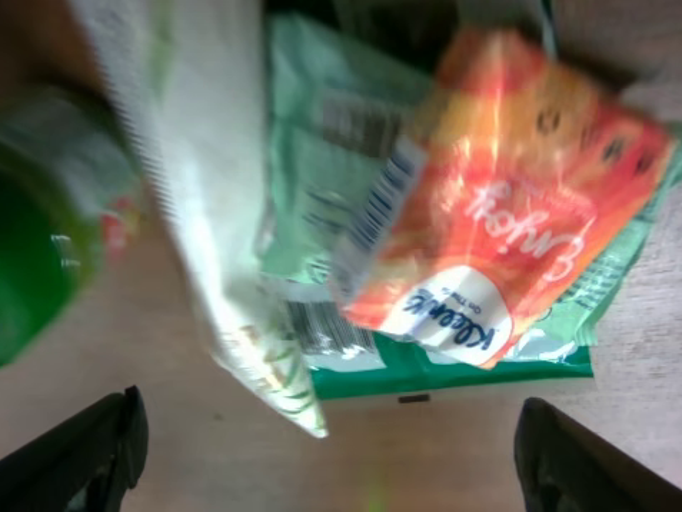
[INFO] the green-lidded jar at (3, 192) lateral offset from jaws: left by 86mm
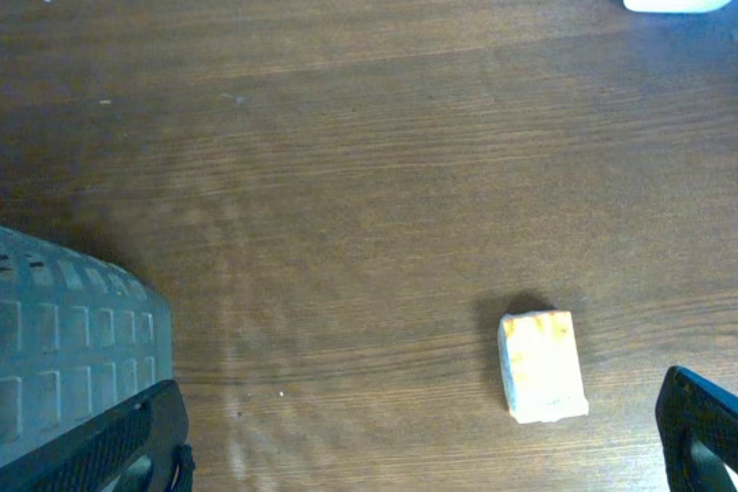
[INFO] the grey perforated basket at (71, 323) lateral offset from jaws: left by 185mm
